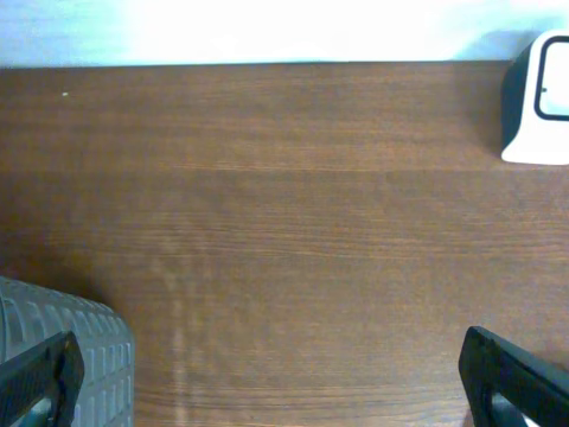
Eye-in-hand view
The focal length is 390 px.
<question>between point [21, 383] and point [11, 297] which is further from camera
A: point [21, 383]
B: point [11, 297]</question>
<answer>B</answer>
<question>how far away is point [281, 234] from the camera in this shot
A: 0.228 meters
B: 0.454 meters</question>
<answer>B</answer>
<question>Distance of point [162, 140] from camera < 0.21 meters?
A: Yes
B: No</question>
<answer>B</answer>
